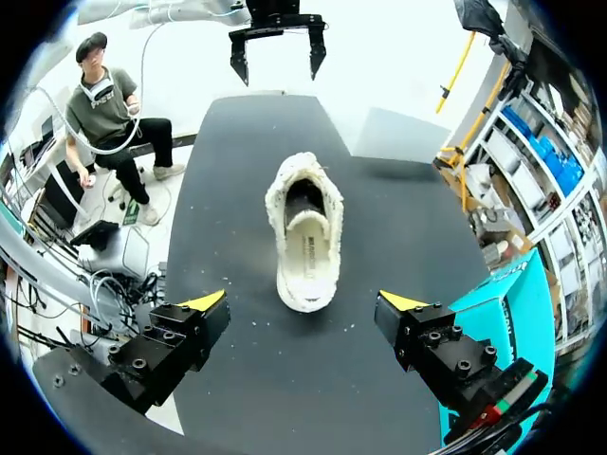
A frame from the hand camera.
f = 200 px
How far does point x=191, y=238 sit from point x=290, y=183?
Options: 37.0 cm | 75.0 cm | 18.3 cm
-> 18.3 cm
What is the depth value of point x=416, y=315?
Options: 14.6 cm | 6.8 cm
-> 6.8 cm
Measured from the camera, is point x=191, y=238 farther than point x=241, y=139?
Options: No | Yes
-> No
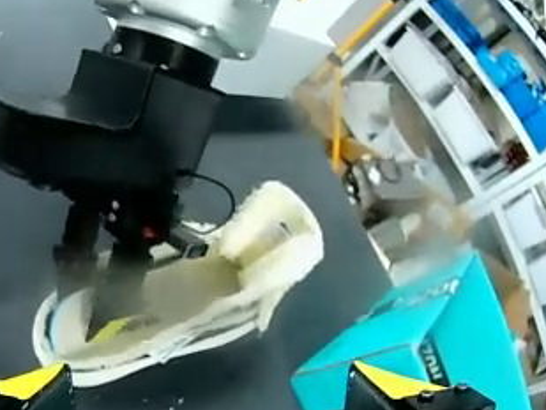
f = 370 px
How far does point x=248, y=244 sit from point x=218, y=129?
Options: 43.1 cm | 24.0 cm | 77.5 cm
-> 24.0 cm
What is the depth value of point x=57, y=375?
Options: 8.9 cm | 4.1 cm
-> 8.9 cm
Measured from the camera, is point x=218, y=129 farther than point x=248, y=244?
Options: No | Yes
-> Yes
